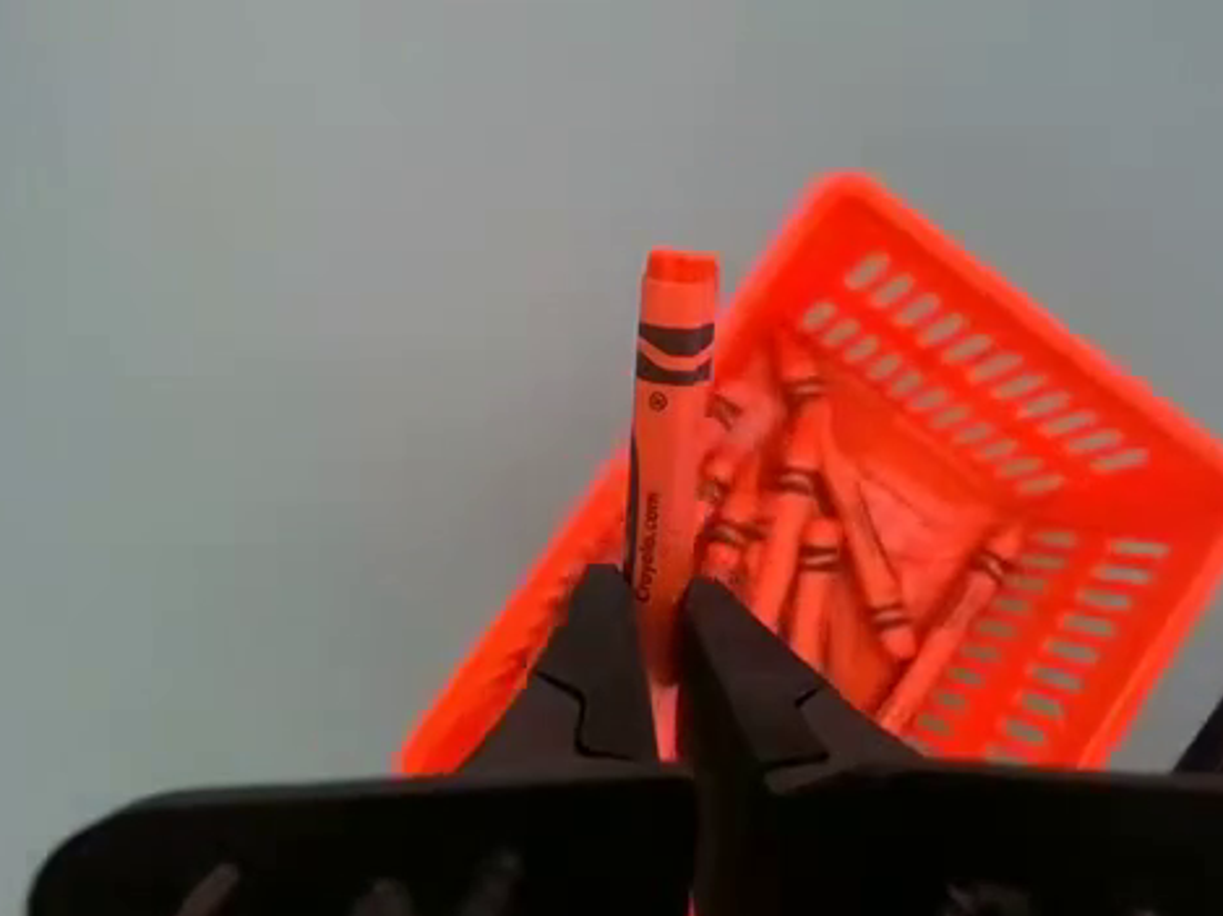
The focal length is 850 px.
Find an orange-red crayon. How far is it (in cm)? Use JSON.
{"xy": [681, 275], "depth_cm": 9.0}
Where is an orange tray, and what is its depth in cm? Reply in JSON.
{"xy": [1000, 426], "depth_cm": 20.6}
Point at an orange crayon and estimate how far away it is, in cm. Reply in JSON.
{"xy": [820, 538], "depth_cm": 21.4}
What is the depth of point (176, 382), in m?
0.213
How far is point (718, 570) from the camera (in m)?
0.212
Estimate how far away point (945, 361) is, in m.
0.200
